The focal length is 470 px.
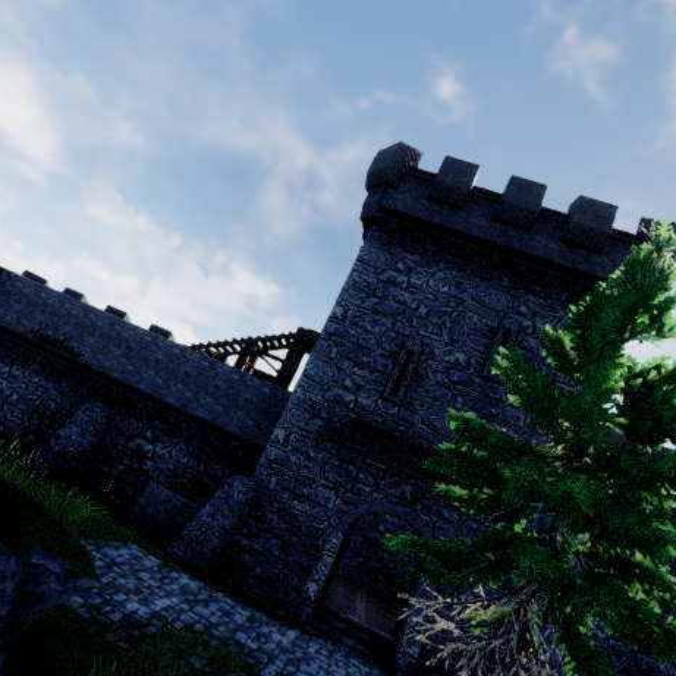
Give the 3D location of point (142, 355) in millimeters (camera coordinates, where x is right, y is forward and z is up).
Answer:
(-8694, 20647, -800)

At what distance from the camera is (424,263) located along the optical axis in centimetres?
1791

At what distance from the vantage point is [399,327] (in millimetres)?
17083

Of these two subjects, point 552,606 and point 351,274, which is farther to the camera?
point 351,274

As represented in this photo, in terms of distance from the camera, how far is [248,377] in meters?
20.0

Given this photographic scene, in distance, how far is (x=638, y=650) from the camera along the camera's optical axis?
1558cm

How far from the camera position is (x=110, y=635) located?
8102mm

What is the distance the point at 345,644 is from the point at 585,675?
8.84m

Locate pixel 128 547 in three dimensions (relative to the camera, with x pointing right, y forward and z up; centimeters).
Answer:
(-567, 1238, -567)

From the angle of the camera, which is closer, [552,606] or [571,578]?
[571,578]

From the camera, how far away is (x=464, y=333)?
55.4ft

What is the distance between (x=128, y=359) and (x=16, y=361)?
5.68m

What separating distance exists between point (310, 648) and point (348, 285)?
38.4 ft

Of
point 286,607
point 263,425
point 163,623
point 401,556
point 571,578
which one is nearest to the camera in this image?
point 571,578

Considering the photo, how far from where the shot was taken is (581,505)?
19.4ft

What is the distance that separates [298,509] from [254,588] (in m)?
2.64

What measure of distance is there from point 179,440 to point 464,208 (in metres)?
14.9

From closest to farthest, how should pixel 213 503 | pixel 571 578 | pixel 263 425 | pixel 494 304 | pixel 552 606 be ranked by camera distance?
pixel 571 578 < pixel 552 606 < pixel 213 503 < pixel 494 304 < pixel 263 425

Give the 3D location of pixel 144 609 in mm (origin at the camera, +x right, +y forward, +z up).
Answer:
(-4045, 9538, -5669)

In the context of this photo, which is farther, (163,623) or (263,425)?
(263,425)

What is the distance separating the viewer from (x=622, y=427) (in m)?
7.93

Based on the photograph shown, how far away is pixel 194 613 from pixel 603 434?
31.0 feet

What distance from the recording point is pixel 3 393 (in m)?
20.9
